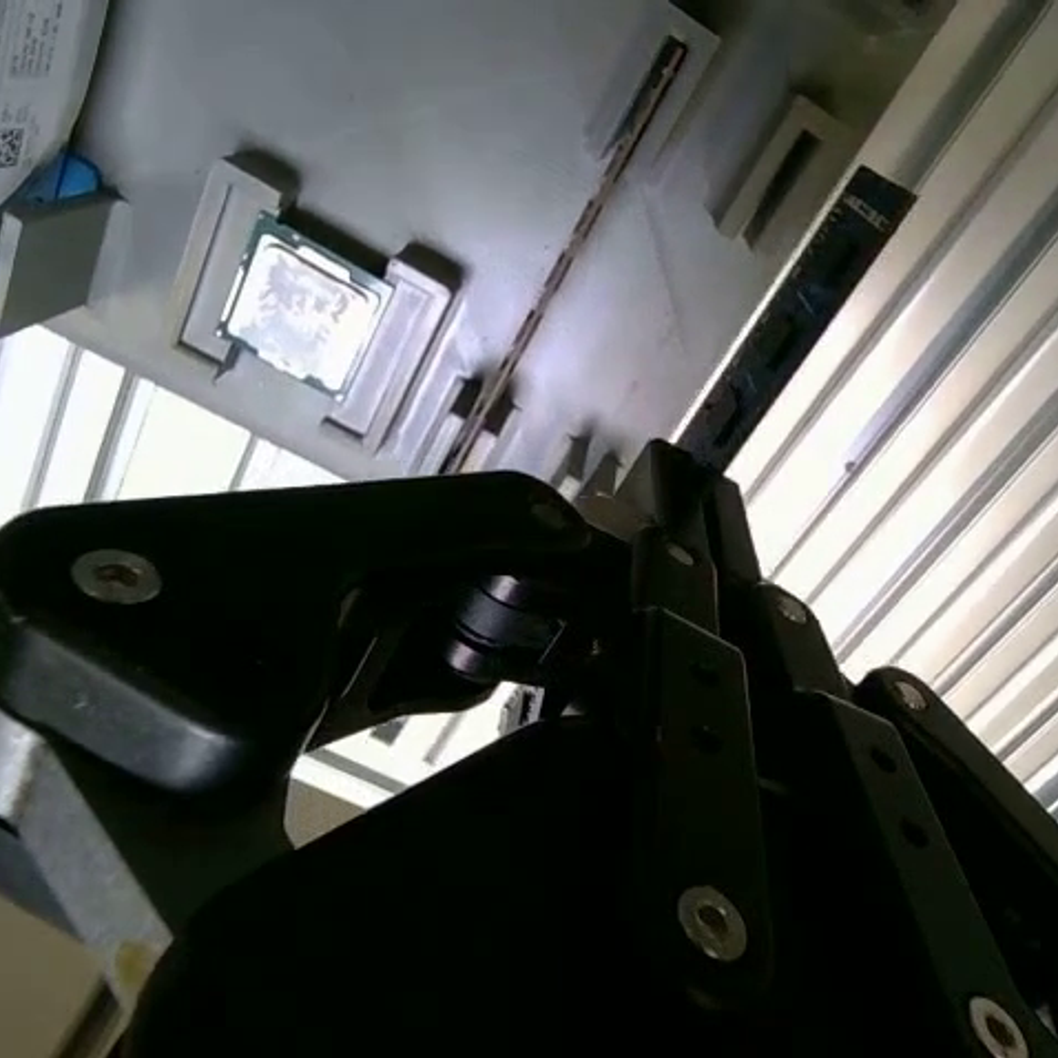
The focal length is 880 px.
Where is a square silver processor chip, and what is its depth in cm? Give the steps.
Position in the image: (304, 308)
Edges: (240, 275), (366, 344)
Span in pixels = sqrt((366 - 240)**2 + (344 - 275)**2) = 144 px
Physical span ~ 3.6 cm
Depth = focal length * physical span / span in pixels = 880 * 3.6 / 144 = 22.0 cm
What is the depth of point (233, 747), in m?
0.067
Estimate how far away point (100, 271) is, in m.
0.236
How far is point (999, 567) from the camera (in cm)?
28.5
